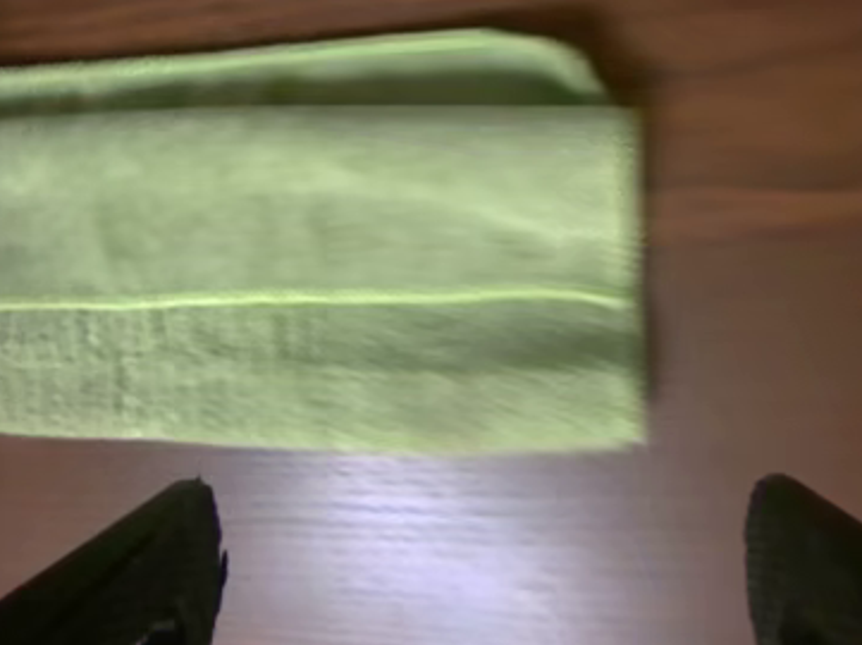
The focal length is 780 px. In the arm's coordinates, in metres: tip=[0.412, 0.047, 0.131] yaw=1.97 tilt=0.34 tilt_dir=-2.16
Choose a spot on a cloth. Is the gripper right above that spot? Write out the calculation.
Cloth: pixel (271, 247)
Spot straight below the gripper: (562, 306)
Error right in the picture ≈ -0.092 m
Error up in the picture ≈ 0.014 m
Picture right, in the arm's axes = (cos(yaw), sin(yaw)) = (cos(1.97), sin(1.97)) = (-0.389, 0.921)
Picture up, in the arm's axes = (-sin(yaw), cos(yaw)) = (-0.921, -0.389)
Move = error right × picture right + error up × picture up = -0.092 × (-0.389, 0.921) + 0.014 × (-0.921, -0.389) = (0.023, -0.090) m
Goal = tip + move = (0.412, 0.047) + (0.023, -0.090) = (0.435, -0.043) m
Length of the move = √(0.023² + (-0.090)²) = 0.093 m
Lined up (within 0.02 m)? 0.093 ≥ 0.02, so no
